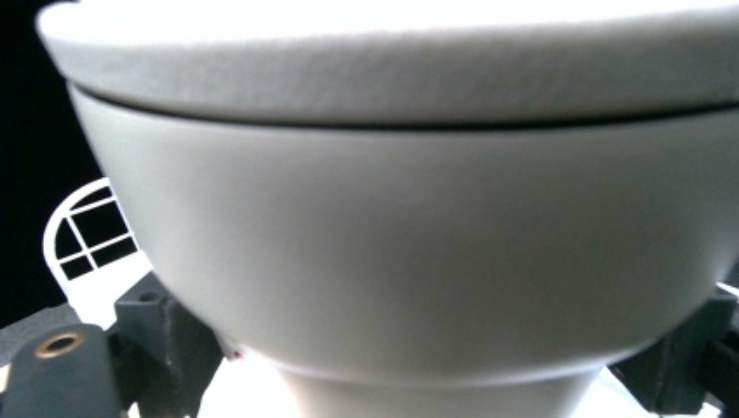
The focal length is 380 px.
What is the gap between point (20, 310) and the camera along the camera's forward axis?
1.205 m

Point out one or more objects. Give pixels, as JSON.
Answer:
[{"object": "cup", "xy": [393, 262]}]

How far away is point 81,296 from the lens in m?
0.203
